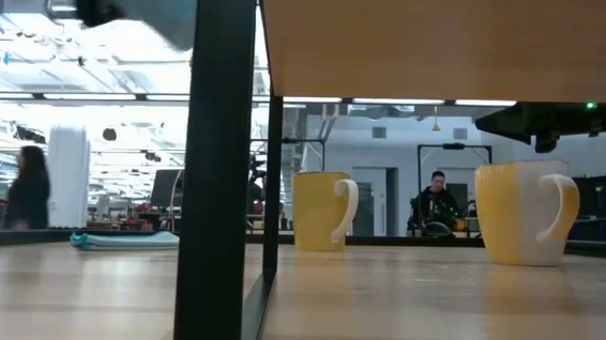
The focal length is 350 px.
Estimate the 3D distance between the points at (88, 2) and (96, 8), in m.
0.01
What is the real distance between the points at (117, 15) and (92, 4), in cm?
2.7
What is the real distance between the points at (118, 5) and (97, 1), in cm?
3.0
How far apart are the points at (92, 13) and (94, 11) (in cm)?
0.4
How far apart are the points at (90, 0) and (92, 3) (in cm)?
0.6
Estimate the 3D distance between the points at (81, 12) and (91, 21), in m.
0.02
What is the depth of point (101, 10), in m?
0.41
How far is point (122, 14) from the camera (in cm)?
42.8
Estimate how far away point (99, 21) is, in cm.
41.2
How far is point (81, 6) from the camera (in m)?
0.38
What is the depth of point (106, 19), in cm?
41.6
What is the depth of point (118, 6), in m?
0.43
